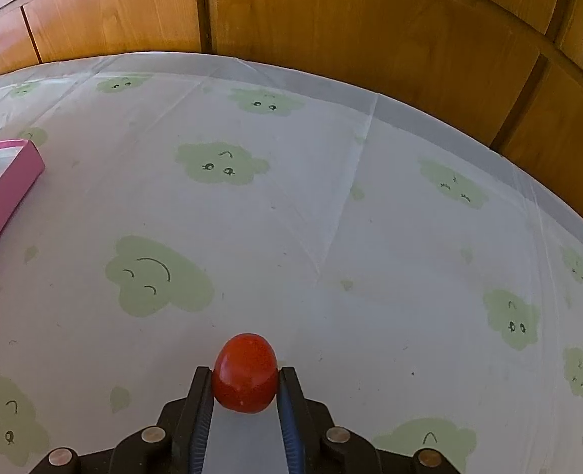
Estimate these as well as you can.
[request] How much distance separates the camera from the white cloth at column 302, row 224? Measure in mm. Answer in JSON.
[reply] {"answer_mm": 189}
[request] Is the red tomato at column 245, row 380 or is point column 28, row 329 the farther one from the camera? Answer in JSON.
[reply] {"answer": "point column 28, row 329"}
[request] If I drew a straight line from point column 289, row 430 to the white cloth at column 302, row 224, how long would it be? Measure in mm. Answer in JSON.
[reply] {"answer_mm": 128}
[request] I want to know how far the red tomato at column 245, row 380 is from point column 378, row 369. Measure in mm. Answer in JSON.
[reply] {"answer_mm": 78}
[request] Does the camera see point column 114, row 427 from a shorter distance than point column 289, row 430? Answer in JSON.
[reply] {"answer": false}
